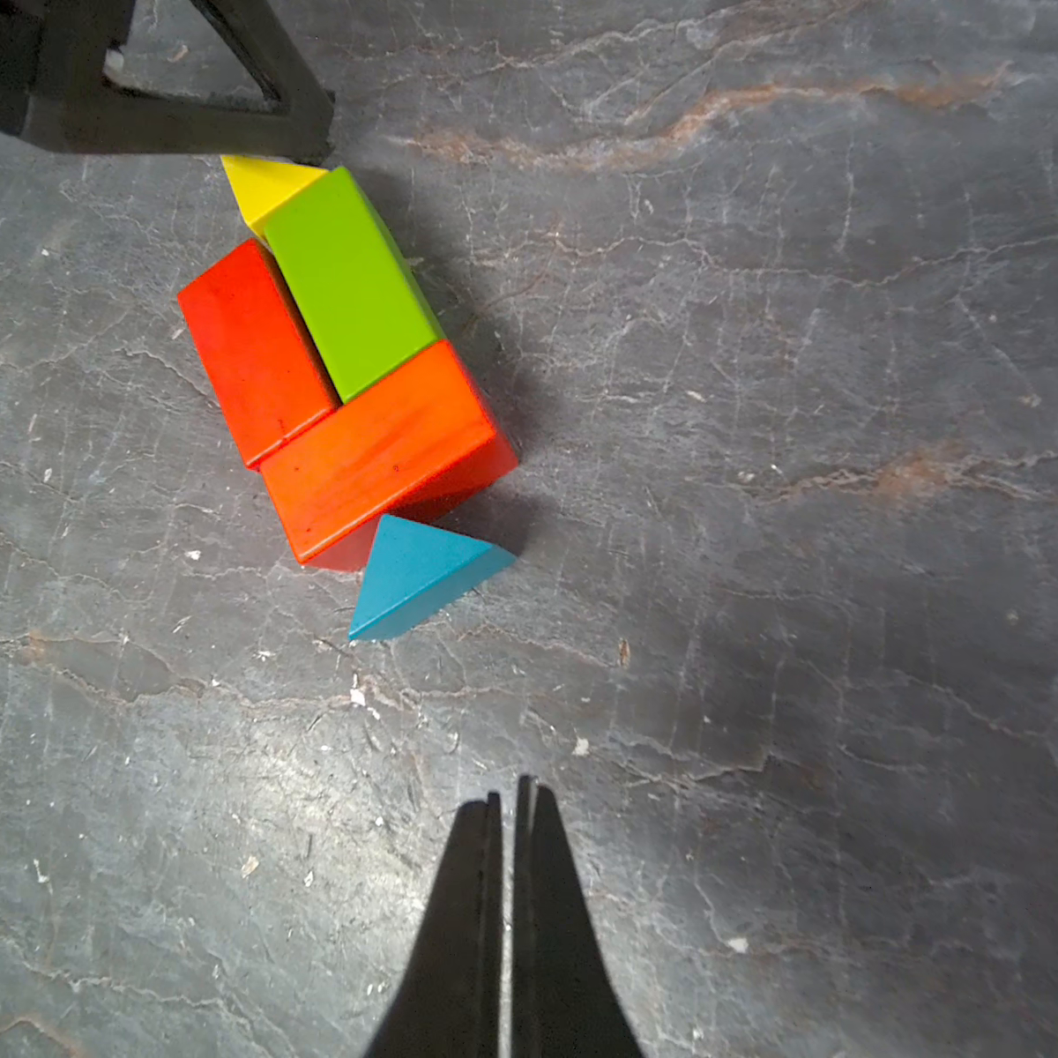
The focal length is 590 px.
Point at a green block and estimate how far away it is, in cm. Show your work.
Position in the image: (353, 284)
Edge pixels: (299, 308), (400, 253)
Apparent span = √((400 - 299)² + (308 - 253)²) = 115 px
Real span ≈ 3.1 cm
Distance from the camera = focal length · real span / apparent span = 590 · 3.1 / 115 = 15.9 cm
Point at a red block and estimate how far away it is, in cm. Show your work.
Position in the image: (258, 354)
Edge pixels: (208, 374), (305, 330)
Apparent span = √((305 - 208)² + (374 - 330)²) = 107 px
Real span ≈ 3.1 cm
Distance from the camera = focal length · real span / apparent span = 590 · 3.1 / 107 = 17.1 cm
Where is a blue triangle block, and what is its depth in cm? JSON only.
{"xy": [428, 563], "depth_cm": 14.2}
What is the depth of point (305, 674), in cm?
17.7
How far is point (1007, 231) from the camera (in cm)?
15.2
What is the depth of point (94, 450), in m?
0.211
